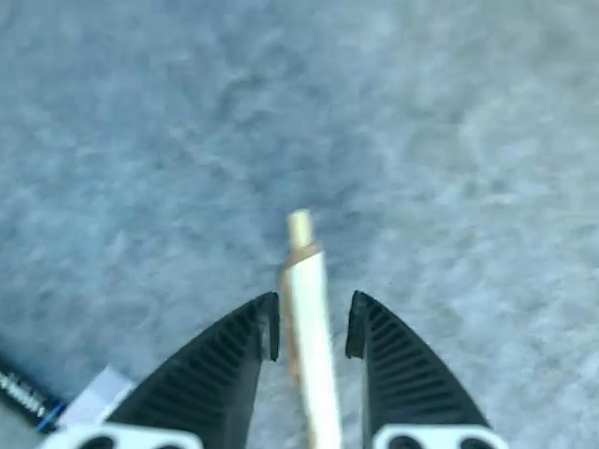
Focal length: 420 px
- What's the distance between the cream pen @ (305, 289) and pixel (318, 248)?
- Straight line: 14 mm.
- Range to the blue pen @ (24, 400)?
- 136 mm from the camera.
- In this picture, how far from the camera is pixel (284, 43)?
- It's about 127 mm away.
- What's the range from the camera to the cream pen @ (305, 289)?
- I'd say 136 mm.
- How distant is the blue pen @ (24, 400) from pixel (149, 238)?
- Straight line: 66 mm.
